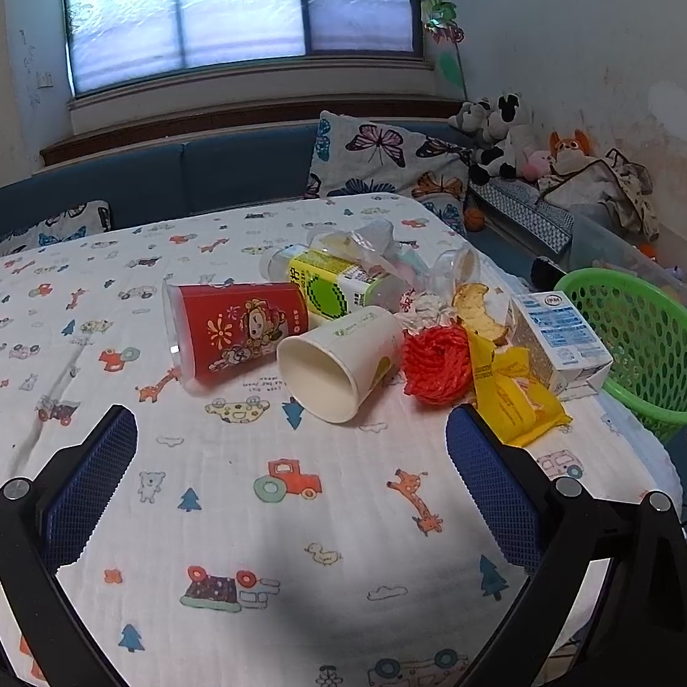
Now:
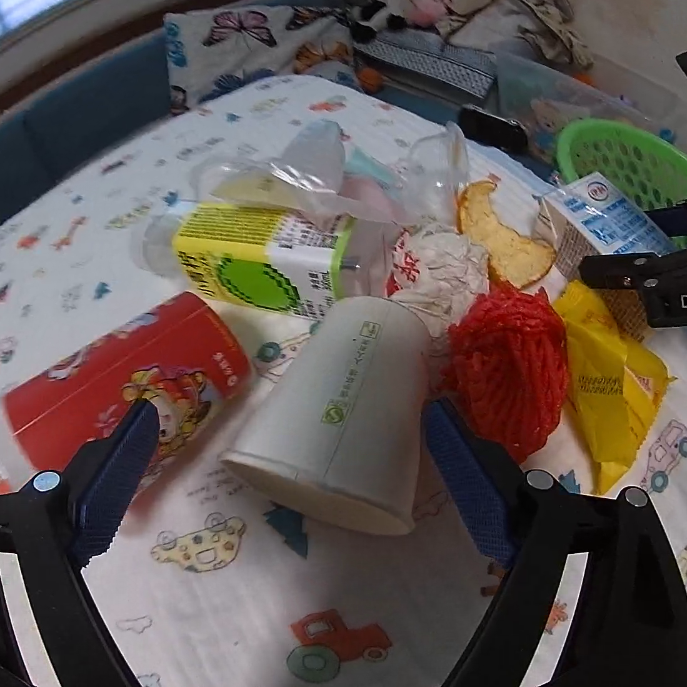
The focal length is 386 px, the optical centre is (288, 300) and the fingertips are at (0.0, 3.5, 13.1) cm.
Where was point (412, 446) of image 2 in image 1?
[370, 364]
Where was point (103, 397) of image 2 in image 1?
[235, 301]
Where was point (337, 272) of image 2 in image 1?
[368, 295]
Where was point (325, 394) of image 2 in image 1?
[338, 328]
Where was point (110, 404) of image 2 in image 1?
[237, 305]
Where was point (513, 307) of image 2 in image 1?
[450, 330]
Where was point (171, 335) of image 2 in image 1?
[277, 292]
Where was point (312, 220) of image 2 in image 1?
[365, 269]
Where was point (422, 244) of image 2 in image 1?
[419, 297]
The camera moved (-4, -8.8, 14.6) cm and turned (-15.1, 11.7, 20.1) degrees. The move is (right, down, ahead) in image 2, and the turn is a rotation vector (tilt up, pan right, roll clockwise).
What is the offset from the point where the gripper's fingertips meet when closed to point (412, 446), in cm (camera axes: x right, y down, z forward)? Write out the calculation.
Match in image 1: (370, 364)
Lens distortion: large, but it mostly cancels out here
Corrected for the turn = (370, 364) rotated by (15.1, -11.7, -20.1) degrees = (290, 245)
Shift in y = 245 - 446 = -201 px
Pixels from centre = 245 - 300 = -55 px
Depth = (focal length · move down - pixels from centre · move ahead) / shift = (386 · (-8.8) - (-55) · 14.6) / (-201) = (-3396.8 - (-803)) / (-201) = -2593.8 / (-201) = 12.9 cm
Right of the camera ≈ 4.6 cm
Down from the camera ≈ 5.4 cm
Offset = (right, down, depth) - fingertips = (4.6, 5.4, 12.9) - (0.0, 3.5, 13.1) = (4.6, 1.9, -0.2) cm
If I closed now, would that point be between the fingertips? maybe
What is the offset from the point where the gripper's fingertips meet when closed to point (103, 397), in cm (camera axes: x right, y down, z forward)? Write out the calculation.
Match in image 1: (235, 301)
Lens distortion: large, but it mostly cancels out here
Corrected for the turn = (235, 301) rotated by (15.1, -11.7, -20.1) degrees = (135, 231)
Shift in y = 231 - 397 = -166 px
Pixels from centre = 231 - 300 = -69 px
Depth = (focal length · move down - pixels from centre · move ahead) / shift = (386 · (-8.8) - (-69) · 14.6) / (-166) = (-3396.8 - (-1007.4)) / (-166) = -2389.4 / (-166) = 14.4 cm
Right of the camera ≈ -7.7 cm
Down from the camera ≈ 4.0 cm
Offset = (right, down, depth) - fingertips = (-7.7, 4.0, 14.4) - (0.0, 3.5, 13.1) = (-7.7, 0.5, 1.3) cm
If I closed now, would that point be between the fingertips? no
